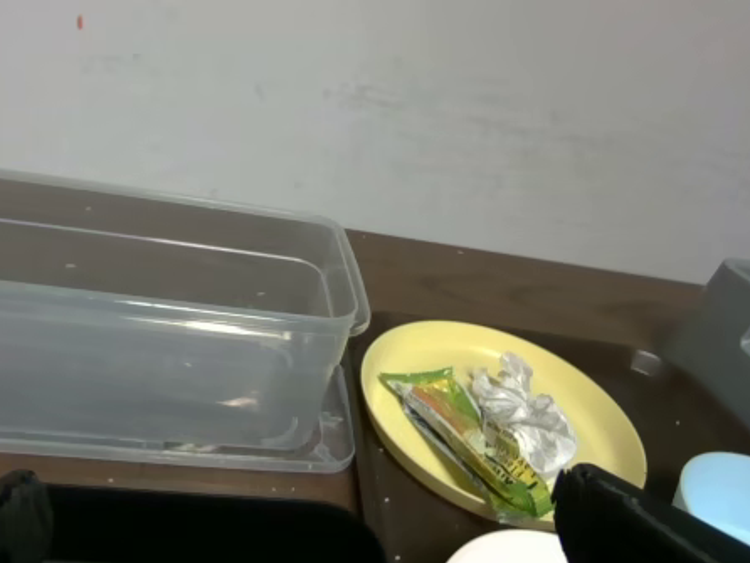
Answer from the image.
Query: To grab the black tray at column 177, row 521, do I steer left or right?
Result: left
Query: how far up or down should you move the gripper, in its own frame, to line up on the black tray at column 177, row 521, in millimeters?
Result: down: 120
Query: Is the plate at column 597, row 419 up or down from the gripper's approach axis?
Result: down
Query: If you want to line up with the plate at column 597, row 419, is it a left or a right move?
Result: right
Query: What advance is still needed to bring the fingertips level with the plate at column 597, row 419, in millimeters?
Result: 229
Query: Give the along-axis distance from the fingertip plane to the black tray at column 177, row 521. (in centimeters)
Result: 10.2
